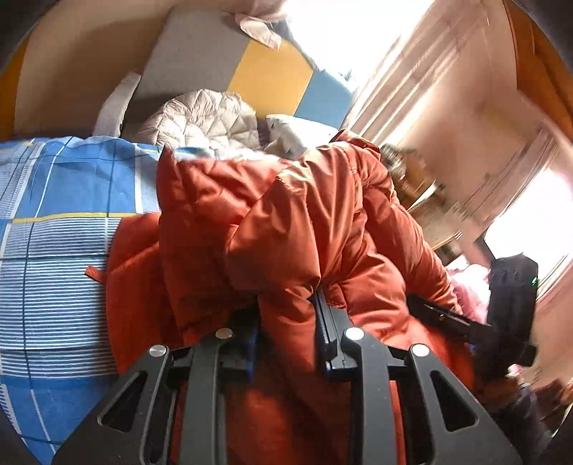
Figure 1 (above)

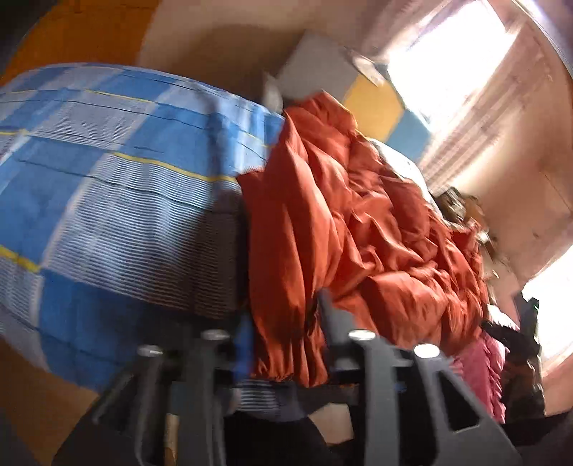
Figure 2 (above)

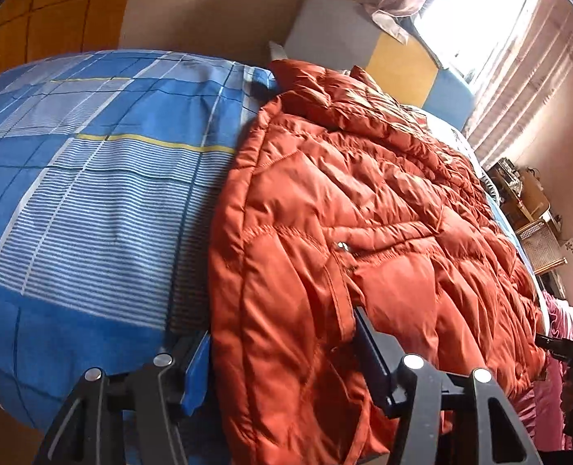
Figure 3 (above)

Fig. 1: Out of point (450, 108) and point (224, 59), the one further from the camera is point (450, 108).
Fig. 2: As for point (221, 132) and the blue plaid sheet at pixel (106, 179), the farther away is point (221, 132).
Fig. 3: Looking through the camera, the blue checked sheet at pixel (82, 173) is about 5.1 inches away.
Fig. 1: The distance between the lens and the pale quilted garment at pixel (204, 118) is 23.7 inches.
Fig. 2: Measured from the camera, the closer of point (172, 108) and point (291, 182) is point (291, 182).
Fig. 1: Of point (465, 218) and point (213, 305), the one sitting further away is point (465, 218).
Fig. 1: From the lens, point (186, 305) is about 3.8 inches away.
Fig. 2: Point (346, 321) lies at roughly 3.3 inches from the camera.
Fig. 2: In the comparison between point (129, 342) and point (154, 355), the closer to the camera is point (154, 355).
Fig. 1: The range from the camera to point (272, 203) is 3.7 inches.
